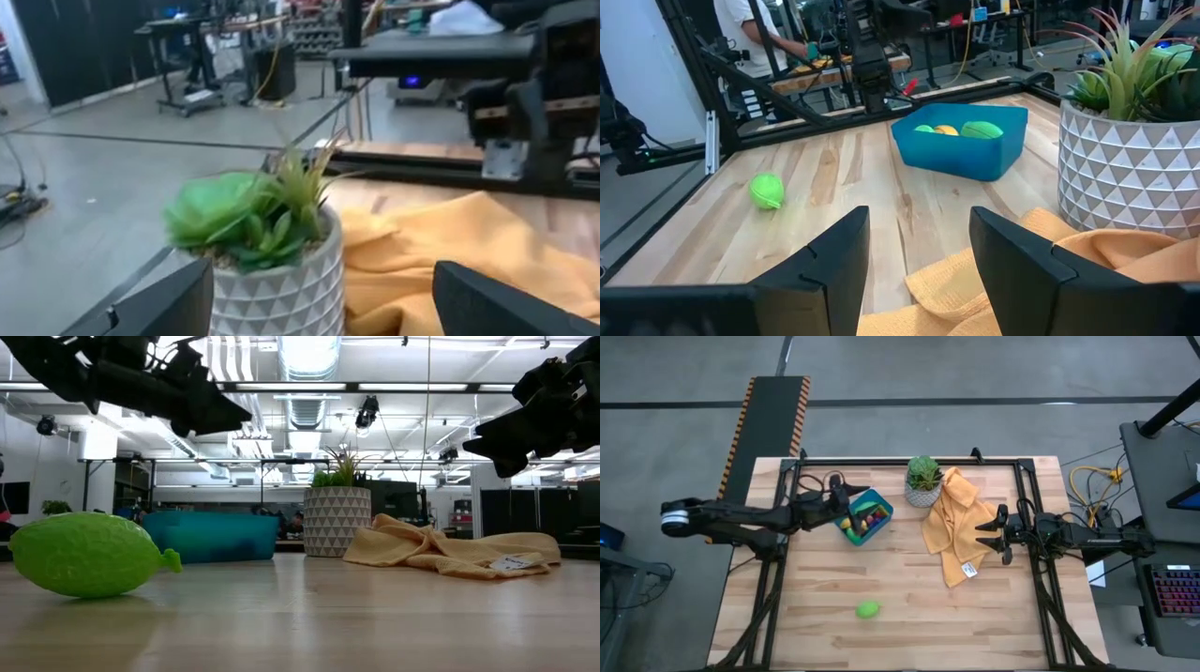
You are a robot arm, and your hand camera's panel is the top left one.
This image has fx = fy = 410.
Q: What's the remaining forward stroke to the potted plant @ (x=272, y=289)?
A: about 14.5cm
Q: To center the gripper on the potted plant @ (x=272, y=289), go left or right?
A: left
